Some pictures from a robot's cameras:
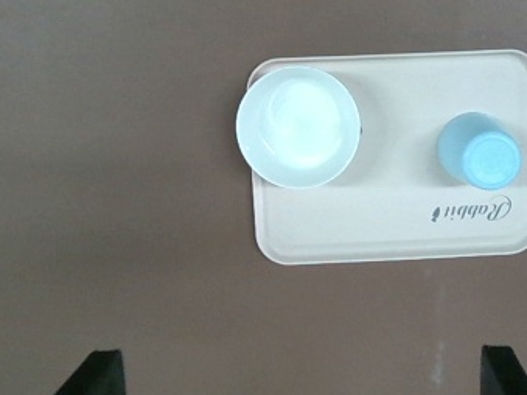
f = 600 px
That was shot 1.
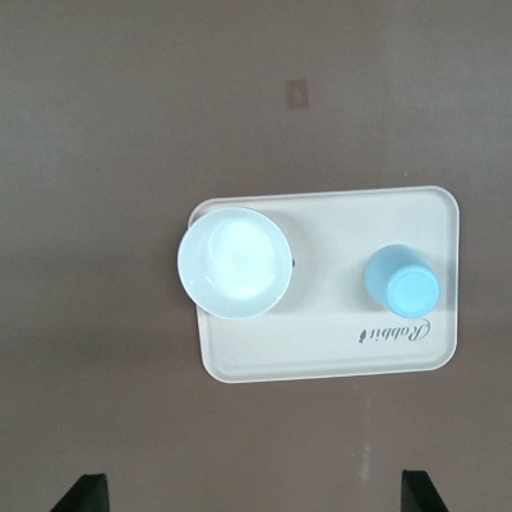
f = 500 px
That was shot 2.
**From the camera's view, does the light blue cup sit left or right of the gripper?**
right

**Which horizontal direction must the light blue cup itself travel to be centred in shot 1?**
left

